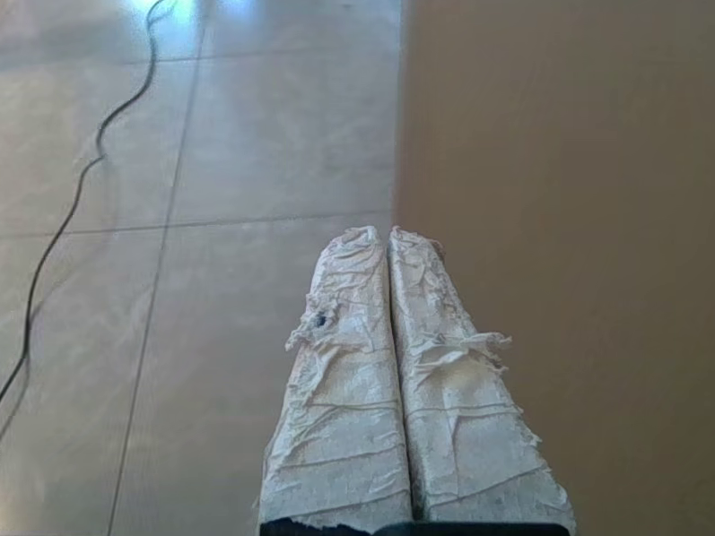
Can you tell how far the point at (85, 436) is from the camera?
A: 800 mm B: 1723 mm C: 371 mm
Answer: A
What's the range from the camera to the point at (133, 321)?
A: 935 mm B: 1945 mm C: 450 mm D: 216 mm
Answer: A
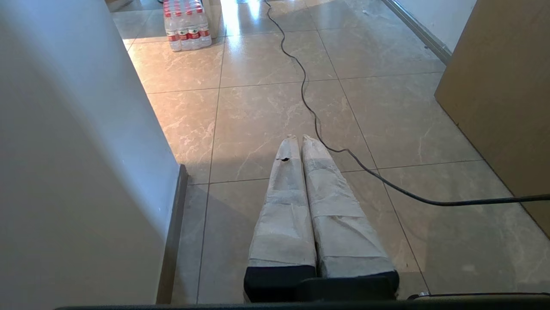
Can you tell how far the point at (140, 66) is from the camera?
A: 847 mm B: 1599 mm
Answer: B
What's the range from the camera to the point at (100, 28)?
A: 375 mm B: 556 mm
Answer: B
